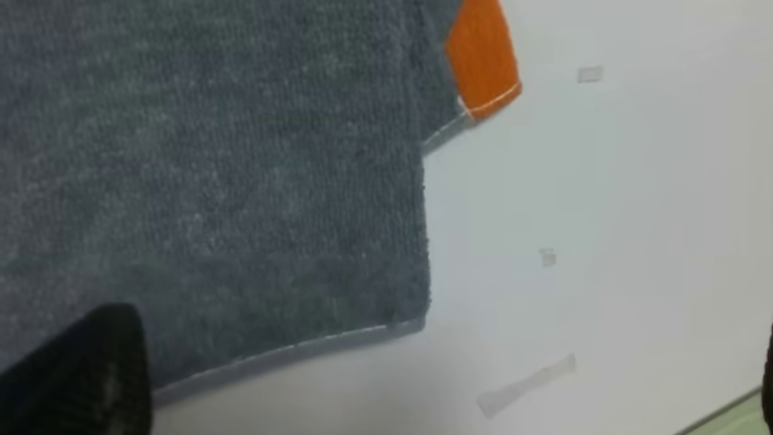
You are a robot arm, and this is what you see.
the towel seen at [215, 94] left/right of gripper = left
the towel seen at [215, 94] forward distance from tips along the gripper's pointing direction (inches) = 4.8
